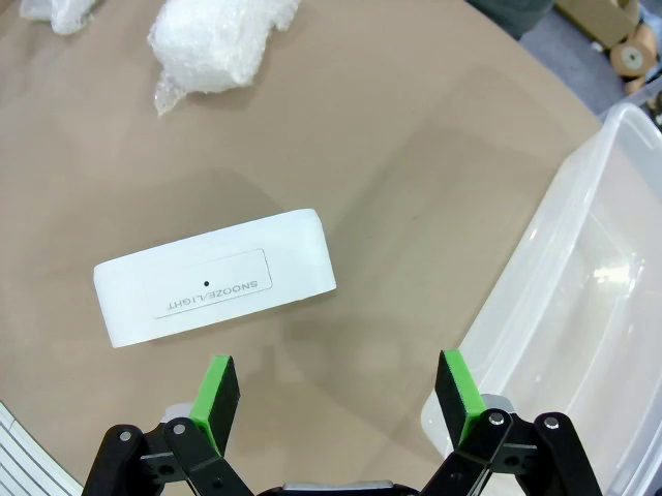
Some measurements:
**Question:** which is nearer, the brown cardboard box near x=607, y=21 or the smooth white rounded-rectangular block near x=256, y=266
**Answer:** The smooth white rounded-rectangular block

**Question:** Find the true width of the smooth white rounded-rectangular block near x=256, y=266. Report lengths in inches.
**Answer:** 1.8 in

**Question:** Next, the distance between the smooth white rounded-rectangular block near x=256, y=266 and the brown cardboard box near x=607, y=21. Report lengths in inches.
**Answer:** 86.3 in

